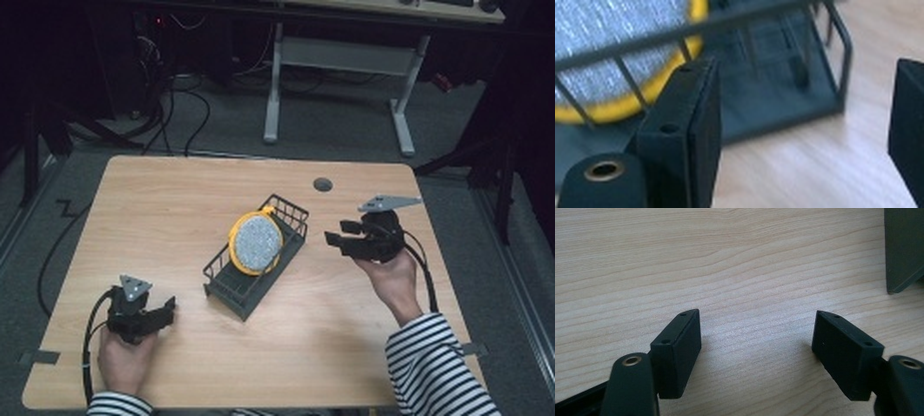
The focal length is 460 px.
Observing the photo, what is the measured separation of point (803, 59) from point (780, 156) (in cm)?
5.6

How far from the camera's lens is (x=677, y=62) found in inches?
8.59

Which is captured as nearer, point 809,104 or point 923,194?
point 923,194

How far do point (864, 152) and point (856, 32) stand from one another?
0.085m

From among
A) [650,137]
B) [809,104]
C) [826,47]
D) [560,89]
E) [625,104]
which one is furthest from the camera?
[826,47]

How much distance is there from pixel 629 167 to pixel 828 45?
226mm

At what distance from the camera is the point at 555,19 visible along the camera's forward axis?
205 mm

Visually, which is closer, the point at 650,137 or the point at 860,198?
the point at 650,137

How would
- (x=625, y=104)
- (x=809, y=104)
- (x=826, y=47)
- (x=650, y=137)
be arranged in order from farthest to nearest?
(x=826, y=47)
(x=809, y=104)
(x=625, y=104)
(x=650, y=137)

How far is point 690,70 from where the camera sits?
0.344 ft

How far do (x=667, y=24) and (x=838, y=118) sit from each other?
115 mm

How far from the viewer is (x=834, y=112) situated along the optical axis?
0.261 meters

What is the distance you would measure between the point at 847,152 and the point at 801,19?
0.278 feet

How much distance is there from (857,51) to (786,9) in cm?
11.7

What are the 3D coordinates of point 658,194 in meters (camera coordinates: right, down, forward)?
(-0.013, 0.015, 0.078)

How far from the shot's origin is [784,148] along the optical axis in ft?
0.852

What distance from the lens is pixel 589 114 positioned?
0.222 m

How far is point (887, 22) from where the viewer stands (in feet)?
0.966

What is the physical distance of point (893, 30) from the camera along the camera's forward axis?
291 millimetres

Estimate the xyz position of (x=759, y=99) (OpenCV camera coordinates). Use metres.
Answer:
(0.012, -0.003, 0.263)

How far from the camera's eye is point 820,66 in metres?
0.268

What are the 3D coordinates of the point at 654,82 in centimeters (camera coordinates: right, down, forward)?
(-4.0, -1.0, 21.9)
